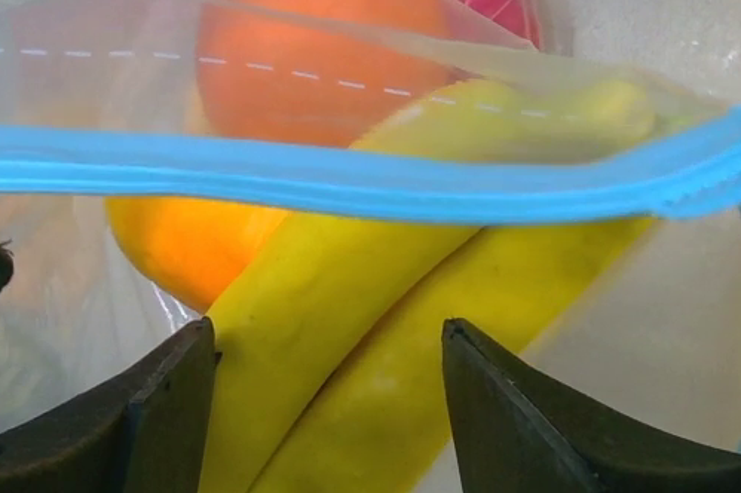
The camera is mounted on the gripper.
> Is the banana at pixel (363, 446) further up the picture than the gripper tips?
No.
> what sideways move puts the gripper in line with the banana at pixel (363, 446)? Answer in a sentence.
To be in line with the banana at pixel (363, 446), the fingertips should slide 0.008 m right.
